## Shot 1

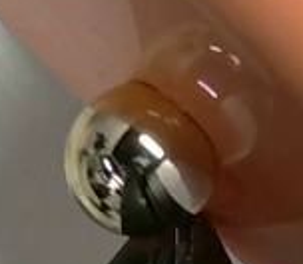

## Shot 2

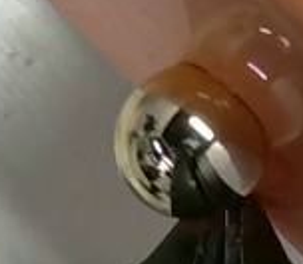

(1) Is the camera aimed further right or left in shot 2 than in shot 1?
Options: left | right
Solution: left
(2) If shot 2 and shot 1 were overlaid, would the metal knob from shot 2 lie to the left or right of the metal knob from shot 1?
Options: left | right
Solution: right
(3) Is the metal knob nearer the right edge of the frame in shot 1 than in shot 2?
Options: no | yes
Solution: no
